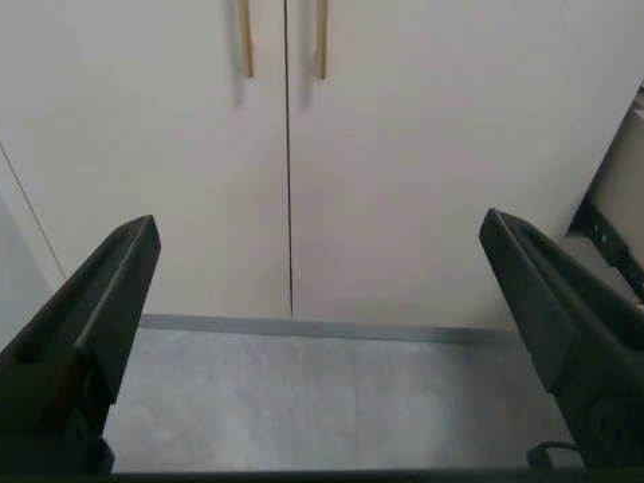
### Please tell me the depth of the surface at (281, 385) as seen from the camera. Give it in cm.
85.6 cm

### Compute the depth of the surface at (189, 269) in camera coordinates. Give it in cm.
74.4 cm

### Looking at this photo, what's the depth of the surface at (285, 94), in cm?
54.5 cm

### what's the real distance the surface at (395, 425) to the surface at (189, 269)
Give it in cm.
47.2 cm

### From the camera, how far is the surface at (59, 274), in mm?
740 mm

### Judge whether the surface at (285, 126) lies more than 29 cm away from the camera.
Yes

